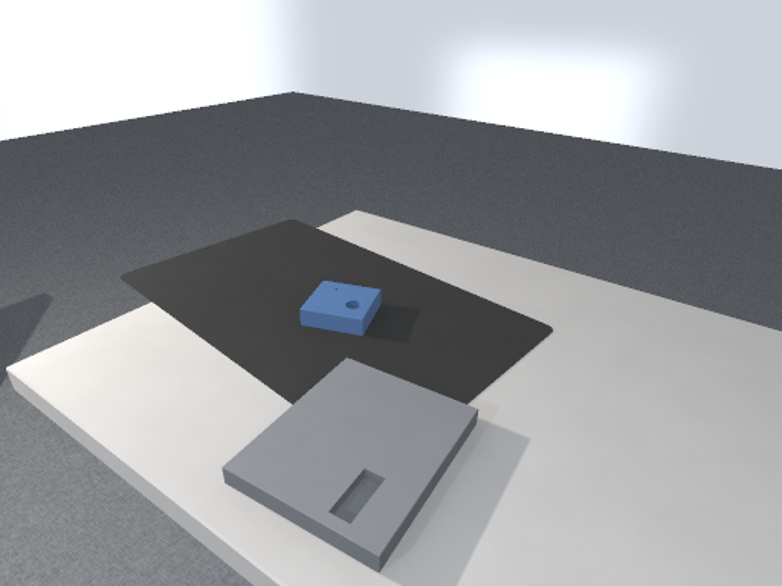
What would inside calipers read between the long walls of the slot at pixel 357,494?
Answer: 18 mm.
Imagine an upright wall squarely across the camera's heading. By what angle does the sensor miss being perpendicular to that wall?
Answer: 61 degrees.
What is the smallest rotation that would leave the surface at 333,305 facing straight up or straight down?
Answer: 1 degree.
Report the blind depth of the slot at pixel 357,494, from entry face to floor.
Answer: 9 mm.
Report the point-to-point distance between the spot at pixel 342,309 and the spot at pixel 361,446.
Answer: 195 mm.
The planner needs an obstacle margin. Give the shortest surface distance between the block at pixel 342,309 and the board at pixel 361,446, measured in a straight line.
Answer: 62 mm.
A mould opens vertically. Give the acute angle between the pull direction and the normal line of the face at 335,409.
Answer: 0 degrees.
